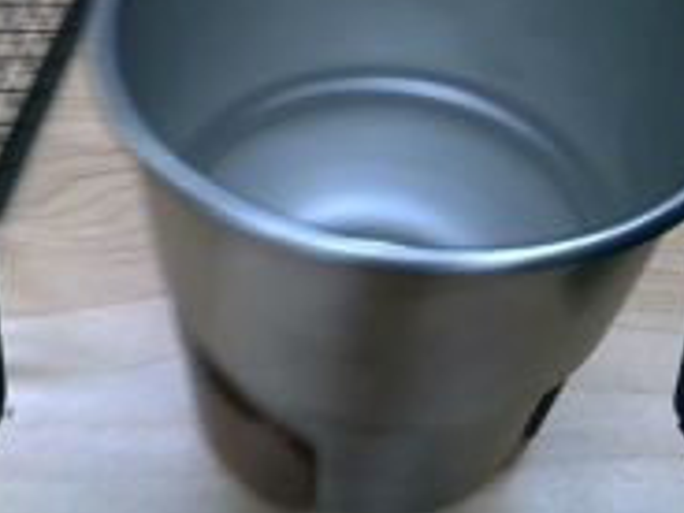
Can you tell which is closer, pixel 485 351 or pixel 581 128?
pixel 485 351

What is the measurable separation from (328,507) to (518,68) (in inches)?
3.19

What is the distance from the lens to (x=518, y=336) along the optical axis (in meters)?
0.088

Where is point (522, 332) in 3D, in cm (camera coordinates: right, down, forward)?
(1.9, 0.8, 8.7)

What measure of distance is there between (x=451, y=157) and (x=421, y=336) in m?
0.065

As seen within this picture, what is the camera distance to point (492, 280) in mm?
77

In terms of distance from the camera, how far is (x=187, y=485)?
14.7 centimetres

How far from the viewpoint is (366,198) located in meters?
0.147

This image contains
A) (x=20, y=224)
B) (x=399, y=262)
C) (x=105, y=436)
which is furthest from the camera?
(x=20, y=224)

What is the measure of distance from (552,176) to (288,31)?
4.9cm

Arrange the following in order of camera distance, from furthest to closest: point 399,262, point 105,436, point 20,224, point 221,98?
point 20,224 → point 105,436 → point 221,98 → point 399,262

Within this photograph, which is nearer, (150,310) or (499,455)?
(499,455)

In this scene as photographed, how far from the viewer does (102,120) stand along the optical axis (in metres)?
0.202

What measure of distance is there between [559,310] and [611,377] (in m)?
0.088

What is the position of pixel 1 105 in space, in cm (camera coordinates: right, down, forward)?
(-9.0, -4.0, 20.6)

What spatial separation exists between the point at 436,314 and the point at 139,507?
8.7 centimetres

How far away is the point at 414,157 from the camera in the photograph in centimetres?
14.5

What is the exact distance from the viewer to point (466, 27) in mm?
133

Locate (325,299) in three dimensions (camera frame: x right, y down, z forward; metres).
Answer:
(-0.002, 0.004, 0.082)

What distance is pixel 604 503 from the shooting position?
0.151 m

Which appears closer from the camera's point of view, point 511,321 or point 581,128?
point 511,321

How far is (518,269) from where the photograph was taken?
0.076 m

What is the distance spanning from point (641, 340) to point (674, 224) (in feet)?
0.320
